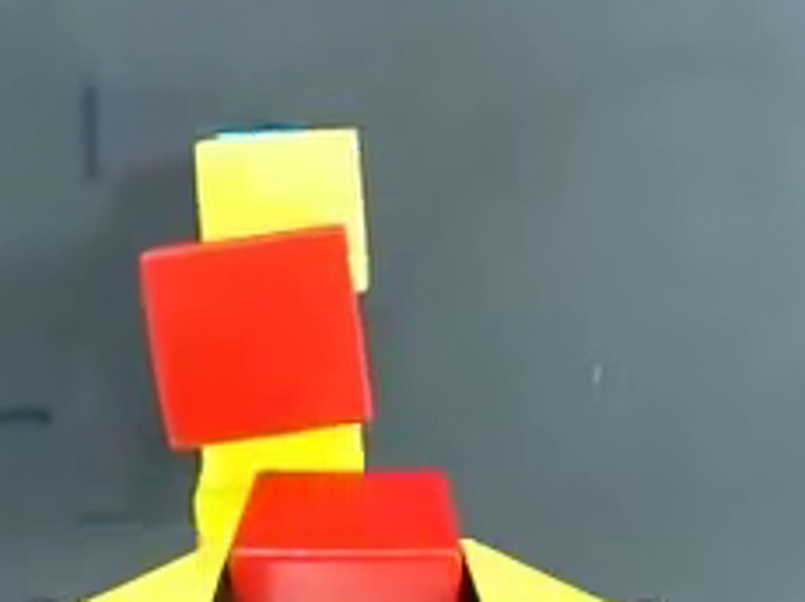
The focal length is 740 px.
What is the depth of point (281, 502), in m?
0.112
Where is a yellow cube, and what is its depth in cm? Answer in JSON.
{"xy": [264, 183], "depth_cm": 13.5}
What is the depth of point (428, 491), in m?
0.114
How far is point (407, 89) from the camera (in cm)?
22.5
